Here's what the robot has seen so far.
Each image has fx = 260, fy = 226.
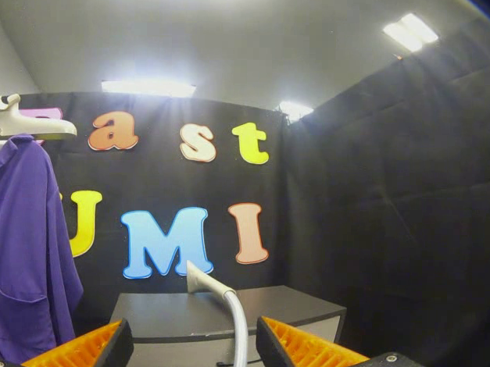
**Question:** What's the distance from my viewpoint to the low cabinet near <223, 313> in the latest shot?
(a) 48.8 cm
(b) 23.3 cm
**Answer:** (a) 48.8 cm

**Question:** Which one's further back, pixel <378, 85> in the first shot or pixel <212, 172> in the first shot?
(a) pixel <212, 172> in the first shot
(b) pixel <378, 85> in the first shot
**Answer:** (a) pixel <212, 172> in the first shot

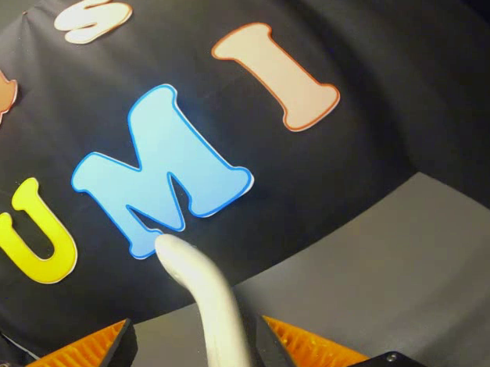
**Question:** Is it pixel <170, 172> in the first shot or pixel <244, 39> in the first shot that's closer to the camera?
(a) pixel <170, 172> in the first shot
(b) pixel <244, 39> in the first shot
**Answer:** (a) pixel <170, 172> in the first shot

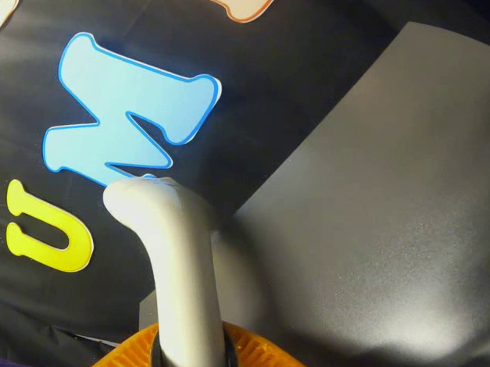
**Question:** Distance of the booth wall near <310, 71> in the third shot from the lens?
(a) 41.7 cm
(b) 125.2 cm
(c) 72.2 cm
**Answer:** (a) 41.7 cm

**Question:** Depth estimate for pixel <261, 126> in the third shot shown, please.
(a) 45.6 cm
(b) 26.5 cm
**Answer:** (a) 45.6 cm

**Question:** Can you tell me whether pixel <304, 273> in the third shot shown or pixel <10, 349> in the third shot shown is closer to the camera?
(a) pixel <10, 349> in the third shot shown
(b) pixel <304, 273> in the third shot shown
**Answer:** (b) pixel <304, 273> in the third shot shown

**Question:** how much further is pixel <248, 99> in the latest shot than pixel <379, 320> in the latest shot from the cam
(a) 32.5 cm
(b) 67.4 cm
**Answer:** (a) 32.5 cm

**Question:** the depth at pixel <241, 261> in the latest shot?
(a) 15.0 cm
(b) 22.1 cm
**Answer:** (b) 22.1 cm

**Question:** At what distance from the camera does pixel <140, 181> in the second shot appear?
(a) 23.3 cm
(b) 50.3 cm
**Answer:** (b) 50.3 cm

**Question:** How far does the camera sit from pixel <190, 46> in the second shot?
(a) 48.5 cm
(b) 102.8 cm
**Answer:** (a) 48.5 cm

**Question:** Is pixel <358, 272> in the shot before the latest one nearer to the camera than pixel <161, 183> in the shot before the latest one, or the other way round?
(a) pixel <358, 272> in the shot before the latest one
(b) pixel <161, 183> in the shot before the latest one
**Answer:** (a) pixel <358, 272> in the shot before the latest one

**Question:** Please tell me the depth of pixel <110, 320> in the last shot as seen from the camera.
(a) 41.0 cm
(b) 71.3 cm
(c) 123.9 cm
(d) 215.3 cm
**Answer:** (b) 71.3 cm

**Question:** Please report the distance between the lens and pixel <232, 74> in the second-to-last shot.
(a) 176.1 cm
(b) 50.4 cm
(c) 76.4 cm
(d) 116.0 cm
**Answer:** (b) 50.4 cm

